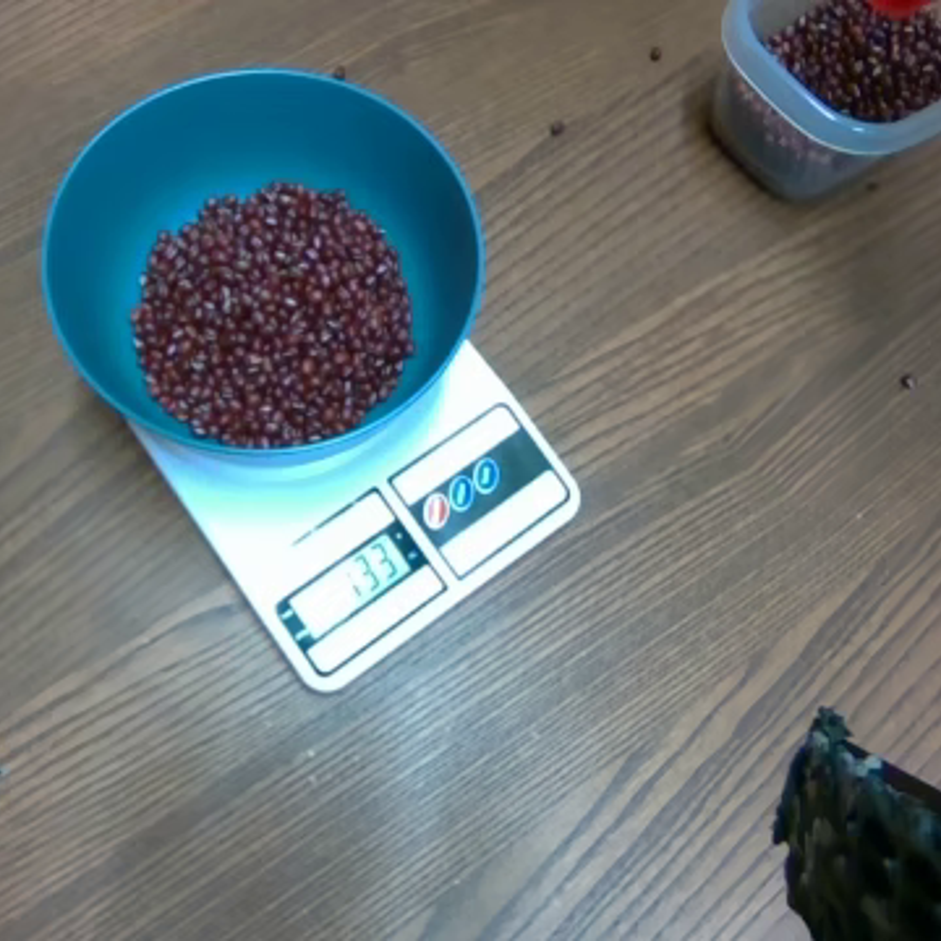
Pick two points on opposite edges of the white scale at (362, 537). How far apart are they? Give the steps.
True span ≈ 15.1 cm
Opposite edges: (227, 567), (498, 380)
Span in pixels = sqrt((498 - 227)^2 + (567 - 380)^2) = 329 px
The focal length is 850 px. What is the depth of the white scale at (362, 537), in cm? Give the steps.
Depth = focal length * true span / span in pixels = 850 * 15.1 / 329 = 39.0 cm
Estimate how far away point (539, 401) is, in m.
0.422
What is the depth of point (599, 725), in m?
0.376
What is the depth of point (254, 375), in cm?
36.1
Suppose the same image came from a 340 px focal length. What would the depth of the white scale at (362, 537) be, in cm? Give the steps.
Depth = focal length * true span / span in pixels = 340 * 15.1 / 329 = 15.6 cm
